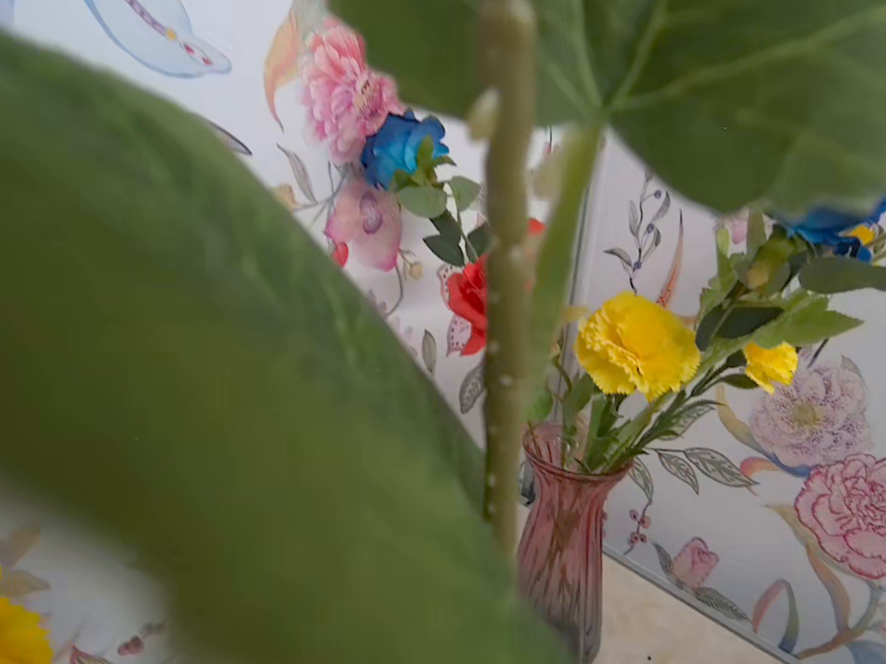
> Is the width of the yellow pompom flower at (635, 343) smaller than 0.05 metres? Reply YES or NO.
NO
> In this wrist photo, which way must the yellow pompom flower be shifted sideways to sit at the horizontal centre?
left
